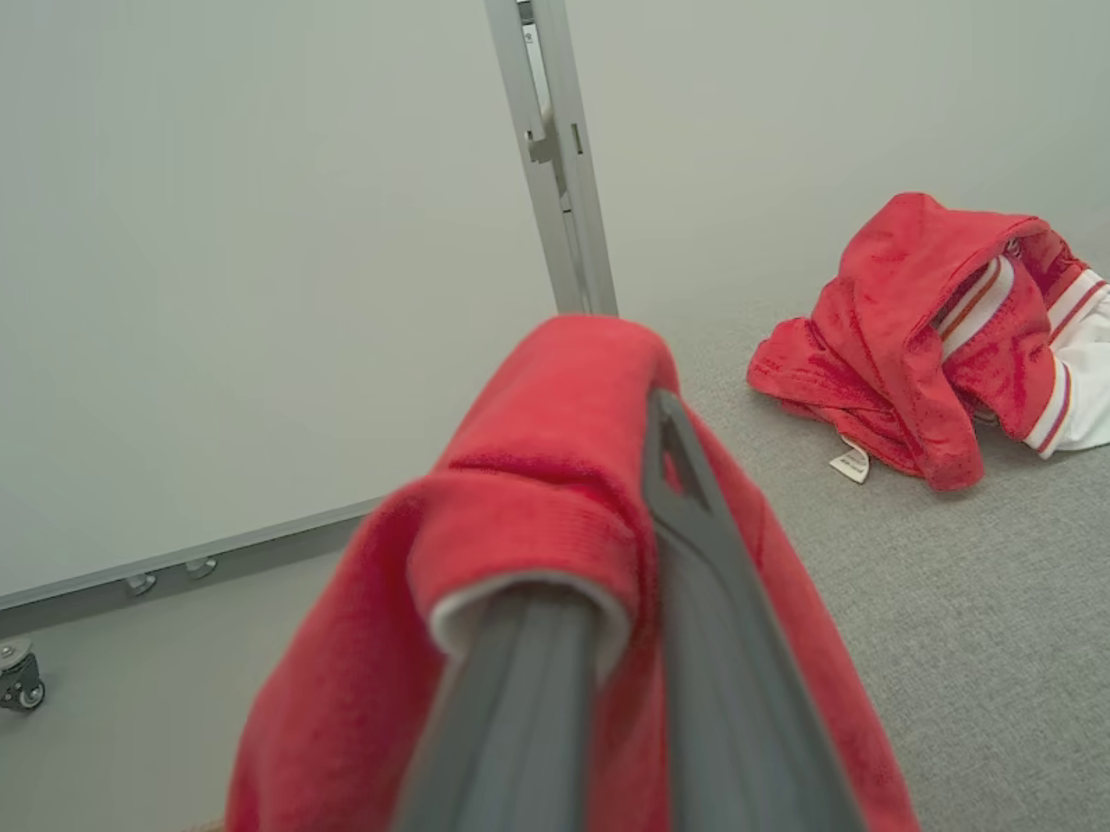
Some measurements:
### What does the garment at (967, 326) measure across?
It measures about 15.0 centimeters.

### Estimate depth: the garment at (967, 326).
Its depth is about 34.1 centimeters.

